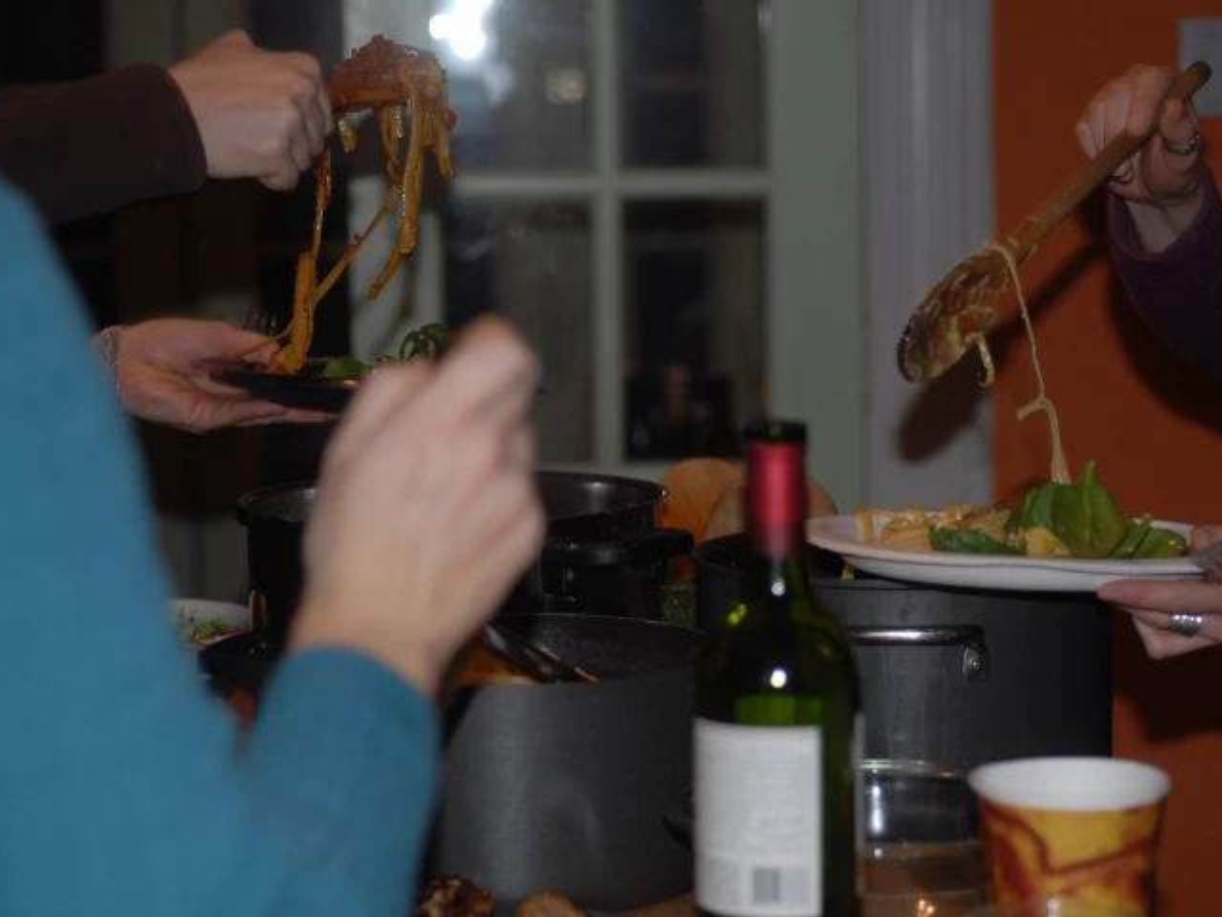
The camera is separated from the small metal pot near [564, 575] by one hundred eighty-three centimetres.
The camera is separated from the wooden spoon by two hundred two centimetres.
The camera is separated from the white ceramic plate near [991, 566] by one hundred seventy-two centimetres.
The camera is separated from the stainless steel pot near [953, 661] by one hundred sixty-eight centimetres.
The camera is separated from point [1030, 776] by one hundred forty-six centimetres.
The camera is separated from point [539, 755] by one hundred fifty-seven centimetres.
The depth at point [449, 379] is one hundred nineteen centimetres.
